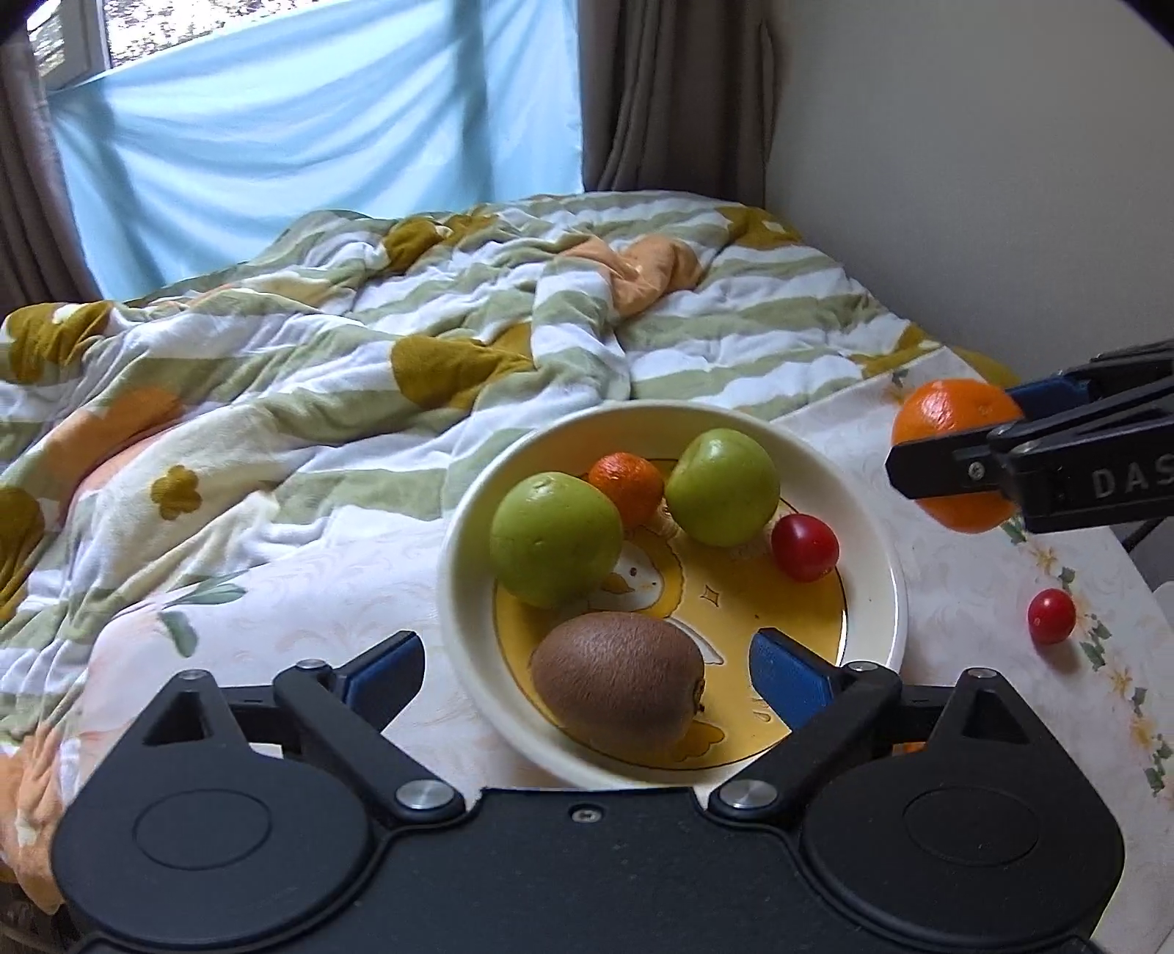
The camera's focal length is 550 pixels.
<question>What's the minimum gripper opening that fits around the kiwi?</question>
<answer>6.0 centimeters</answer>
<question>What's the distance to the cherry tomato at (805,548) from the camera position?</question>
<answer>22.6 centimeters</answer>
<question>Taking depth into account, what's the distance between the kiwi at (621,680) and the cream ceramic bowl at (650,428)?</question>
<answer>14.2 centimeters</answer>
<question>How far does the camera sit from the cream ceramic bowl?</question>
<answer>27.4 centimeters</answer>
